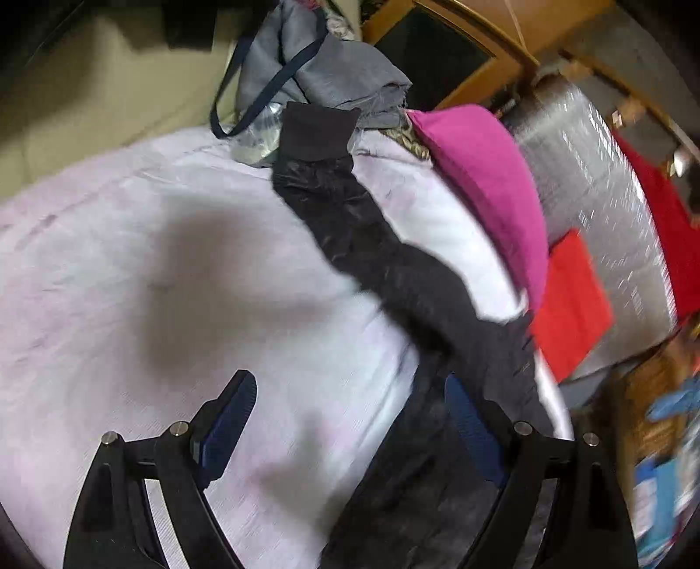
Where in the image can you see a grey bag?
(315,61)

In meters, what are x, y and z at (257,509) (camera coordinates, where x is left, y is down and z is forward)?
(0.058, 0.133, 0.125)

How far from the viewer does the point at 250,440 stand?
14.8cm

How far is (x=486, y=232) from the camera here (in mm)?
414

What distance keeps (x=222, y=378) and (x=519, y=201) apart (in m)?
0.454

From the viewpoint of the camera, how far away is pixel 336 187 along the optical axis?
0.301 metres

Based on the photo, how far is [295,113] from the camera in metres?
0.233

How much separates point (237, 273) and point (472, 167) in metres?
0.355

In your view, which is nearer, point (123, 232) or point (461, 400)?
point (461, 400)

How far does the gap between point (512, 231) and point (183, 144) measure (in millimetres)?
470

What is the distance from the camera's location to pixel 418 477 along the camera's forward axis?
0.557 ft

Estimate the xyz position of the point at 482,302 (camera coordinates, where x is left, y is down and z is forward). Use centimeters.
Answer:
(-22.7, 0.3, 41.7)

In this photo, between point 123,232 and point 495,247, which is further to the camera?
point 495,247

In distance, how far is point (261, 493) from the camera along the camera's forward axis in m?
0.133

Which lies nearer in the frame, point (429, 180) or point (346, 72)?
point (346, 72)

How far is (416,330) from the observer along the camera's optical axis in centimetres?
28.0

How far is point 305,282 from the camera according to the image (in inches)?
9.20

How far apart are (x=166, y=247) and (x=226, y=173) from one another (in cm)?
11.5
